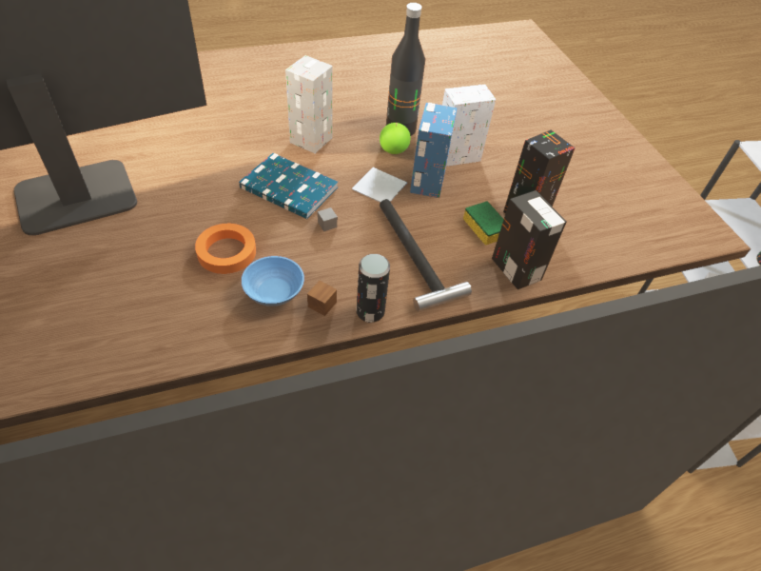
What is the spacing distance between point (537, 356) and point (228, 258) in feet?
2.040

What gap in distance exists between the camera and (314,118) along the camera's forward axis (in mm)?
1305

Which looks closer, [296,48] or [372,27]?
[296,48]

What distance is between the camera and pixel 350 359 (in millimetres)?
2135

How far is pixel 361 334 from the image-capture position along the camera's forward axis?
3.477ft

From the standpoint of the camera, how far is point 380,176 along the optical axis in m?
1.336

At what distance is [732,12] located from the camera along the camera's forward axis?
4.184 metres

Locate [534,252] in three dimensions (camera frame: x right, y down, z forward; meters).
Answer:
(0.278, -0.059, 1.072)

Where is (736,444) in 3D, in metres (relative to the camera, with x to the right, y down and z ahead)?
(1.215, 0.543, 2.018)

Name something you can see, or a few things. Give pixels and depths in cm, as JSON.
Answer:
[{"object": "box", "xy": [309, 103], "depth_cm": 128.1}]

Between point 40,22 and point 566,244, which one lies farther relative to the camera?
point 566,244

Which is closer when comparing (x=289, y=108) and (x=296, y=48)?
(x=289, y=108)

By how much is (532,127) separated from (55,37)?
3.484 ft

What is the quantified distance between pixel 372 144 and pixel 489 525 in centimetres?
94.3

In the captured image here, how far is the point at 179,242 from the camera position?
1.173 meters

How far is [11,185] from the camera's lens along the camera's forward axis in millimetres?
1245

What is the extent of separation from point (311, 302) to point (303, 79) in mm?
495

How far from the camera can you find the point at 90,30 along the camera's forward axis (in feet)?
3.336
